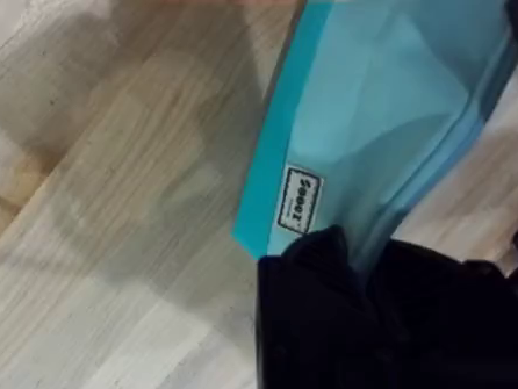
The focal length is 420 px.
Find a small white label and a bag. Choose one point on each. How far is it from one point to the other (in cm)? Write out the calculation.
Small white label: pixel (303, 184), depth: about 20.4 cm
Bag: pixel (396, 71), depth: about 19.0 cm
Difference across the image: about 6.4 cm
Depth difference = 20.4 - 19.0 = 1.4 cm
Straight-line distance = sqrt(difference across the image^2 + depth difference^2) = sqrt(6.4^2 + 1.4^2) = 6.6 cm
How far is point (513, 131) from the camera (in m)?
0.308
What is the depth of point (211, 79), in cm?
21.2
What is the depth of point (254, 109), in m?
0.227
